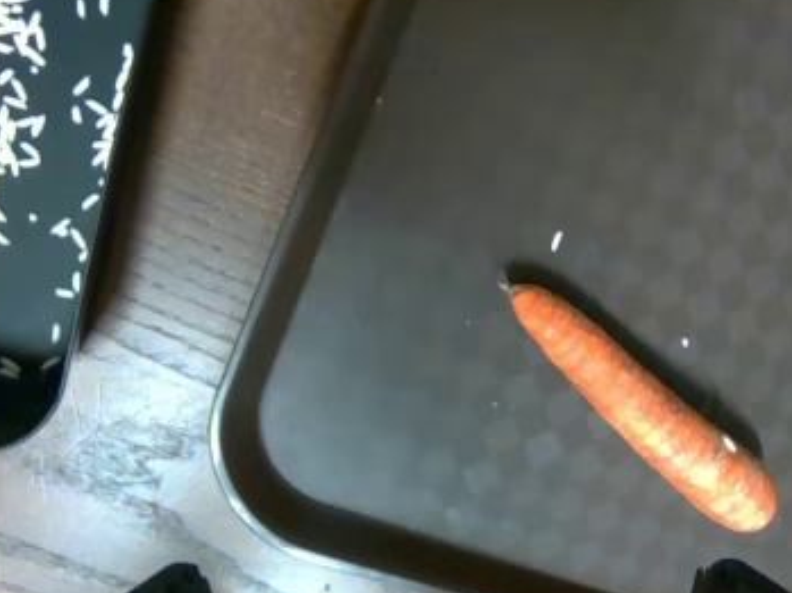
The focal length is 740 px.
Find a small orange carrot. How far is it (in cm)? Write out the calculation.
Position in the image: (711, 471)
Opposite edges: (507, 286), (769, 522)
Span in the image = sqrt((769 - 507)**2 + (522 - 286)**2) = 353 px
Actual span ~ 13.0 cm
Depth = focal length * actual span / span in the image = 740 * 13.0 / 353 = 27.3 cm
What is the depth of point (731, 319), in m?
0.275
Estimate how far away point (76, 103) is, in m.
0.221
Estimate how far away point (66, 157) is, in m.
0.224
